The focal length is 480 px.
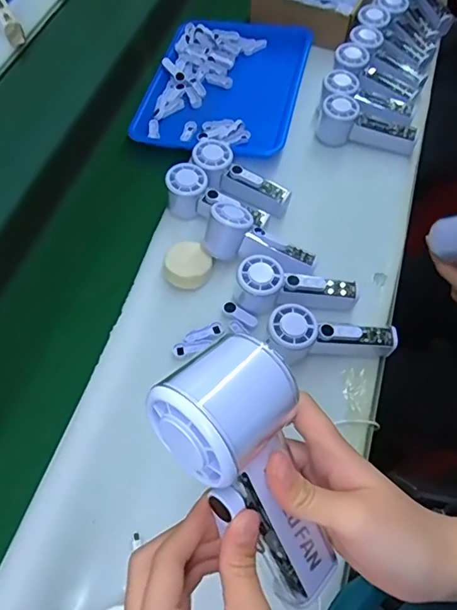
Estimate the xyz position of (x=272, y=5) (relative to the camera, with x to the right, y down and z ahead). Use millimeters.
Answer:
(82, -554, 897)

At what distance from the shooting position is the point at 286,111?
2.574ft

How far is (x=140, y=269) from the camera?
67.1 cm

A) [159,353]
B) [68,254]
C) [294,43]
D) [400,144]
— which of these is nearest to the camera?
[159,353]

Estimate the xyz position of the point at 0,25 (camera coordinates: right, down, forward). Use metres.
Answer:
(-0.412, -0.505, 0.877)

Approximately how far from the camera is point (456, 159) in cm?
103.7

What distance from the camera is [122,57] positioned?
102.2 cm

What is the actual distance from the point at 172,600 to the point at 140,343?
41.0cm

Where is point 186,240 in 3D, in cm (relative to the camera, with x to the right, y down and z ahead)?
(-6.0, -9.1, 68.1)

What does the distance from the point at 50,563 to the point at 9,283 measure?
34.1 centimetres

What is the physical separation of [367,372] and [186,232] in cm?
30.9

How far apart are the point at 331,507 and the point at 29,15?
3.608 feet

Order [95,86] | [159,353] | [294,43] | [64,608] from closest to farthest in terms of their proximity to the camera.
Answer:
[64,608] < [159,353] < [294,43] < [95,86]

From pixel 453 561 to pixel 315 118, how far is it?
2.310 feet

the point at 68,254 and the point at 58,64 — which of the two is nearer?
the point at 68,254

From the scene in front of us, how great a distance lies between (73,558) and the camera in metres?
0.49

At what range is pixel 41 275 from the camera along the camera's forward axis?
2.128 ft

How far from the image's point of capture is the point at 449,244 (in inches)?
23.30

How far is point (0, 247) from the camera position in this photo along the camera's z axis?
28.75 inches

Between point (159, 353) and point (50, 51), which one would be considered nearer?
point (159, 353)

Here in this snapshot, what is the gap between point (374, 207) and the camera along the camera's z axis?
29.11 inches

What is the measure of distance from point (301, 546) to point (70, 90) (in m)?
0.95

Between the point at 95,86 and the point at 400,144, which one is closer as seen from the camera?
the point at 400,144
